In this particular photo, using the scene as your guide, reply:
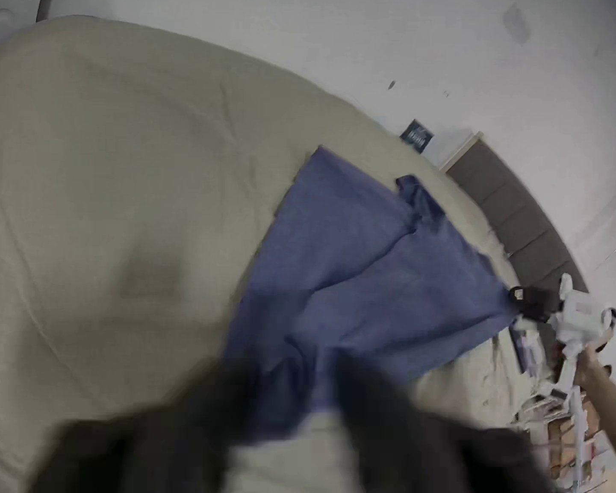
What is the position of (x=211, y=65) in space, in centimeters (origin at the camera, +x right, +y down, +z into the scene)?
(-20.8, -40.3, 41.2)

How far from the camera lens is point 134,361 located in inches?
4.01

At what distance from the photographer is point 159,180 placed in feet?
0.580

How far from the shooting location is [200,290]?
0.494 feet

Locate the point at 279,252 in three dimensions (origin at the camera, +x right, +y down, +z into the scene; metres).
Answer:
(-0.024, 0.005, 0.201)

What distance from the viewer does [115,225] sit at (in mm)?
136

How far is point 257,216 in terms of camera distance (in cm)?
21.6

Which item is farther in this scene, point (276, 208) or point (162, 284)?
point (276, 208)

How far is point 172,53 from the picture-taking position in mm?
369

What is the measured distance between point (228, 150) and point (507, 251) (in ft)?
3.655

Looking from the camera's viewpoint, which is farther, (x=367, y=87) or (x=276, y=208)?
(x=367, y=87)

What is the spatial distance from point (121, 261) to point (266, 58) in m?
0.960

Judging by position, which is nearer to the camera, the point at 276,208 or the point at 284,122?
the point at 276,208

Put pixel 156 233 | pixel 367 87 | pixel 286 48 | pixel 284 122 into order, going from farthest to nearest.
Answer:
pixel 367 87 > pixel 286 48 > pixel 284 122 > pixel 156 233

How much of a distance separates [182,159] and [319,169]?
0.557ft

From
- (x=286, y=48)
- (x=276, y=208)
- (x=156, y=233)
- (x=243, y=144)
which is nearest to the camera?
(x=156, y=233)

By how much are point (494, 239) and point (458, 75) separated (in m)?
0.796

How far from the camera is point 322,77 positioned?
841 mm

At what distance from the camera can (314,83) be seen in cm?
85.0

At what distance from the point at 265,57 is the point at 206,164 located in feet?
2.736

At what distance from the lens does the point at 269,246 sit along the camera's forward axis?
0.200m

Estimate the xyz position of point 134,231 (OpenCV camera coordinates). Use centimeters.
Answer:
(-12.3, -1.1, 14.3)

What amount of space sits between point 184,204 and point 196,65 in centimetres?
41.5
